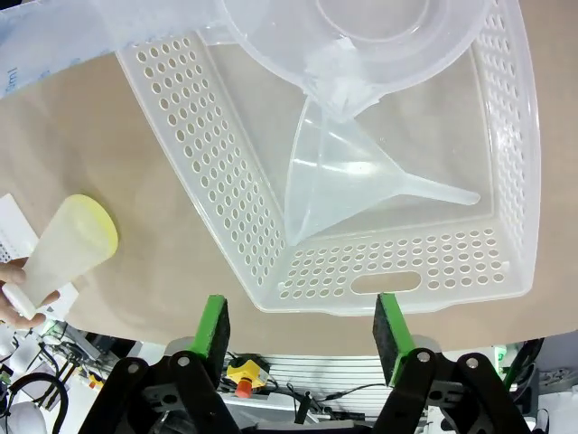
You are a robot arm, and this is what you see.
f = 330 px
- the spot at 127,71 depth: 0.177 meters.
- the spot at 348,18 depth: 0.189 meters.
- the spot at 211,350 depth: 0.108 meters.
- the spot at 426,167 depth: 0.234 meters.
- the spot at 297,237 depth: 0.313 meters.
